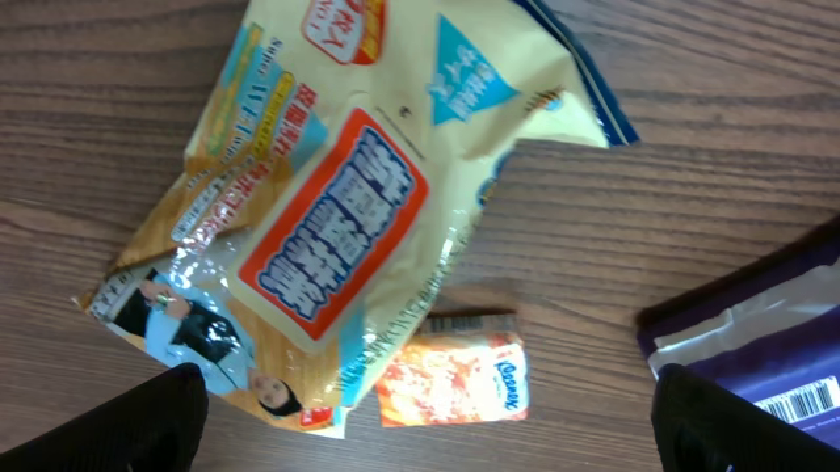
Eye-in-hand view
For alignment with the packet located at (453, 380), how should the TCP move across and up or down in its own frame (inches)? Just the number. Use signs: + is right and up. (0.6, -3.0)
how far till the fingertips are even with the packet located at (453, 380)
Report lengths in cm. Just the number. 7.9
